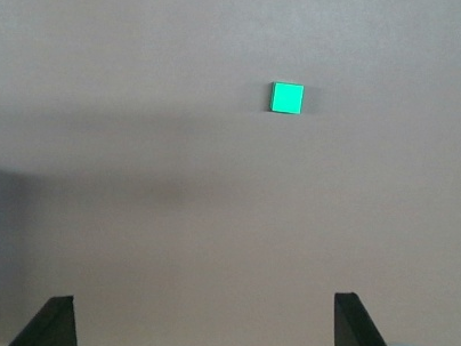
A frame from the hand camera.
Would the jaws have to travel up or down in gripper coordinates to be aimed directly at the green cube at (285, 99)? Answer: Up
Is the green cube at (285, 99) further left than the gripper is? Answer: No
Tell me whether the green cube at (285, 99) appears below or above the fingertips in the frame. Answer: Above
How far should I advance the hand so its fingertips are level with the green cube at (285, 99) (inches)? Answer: 15.8 in
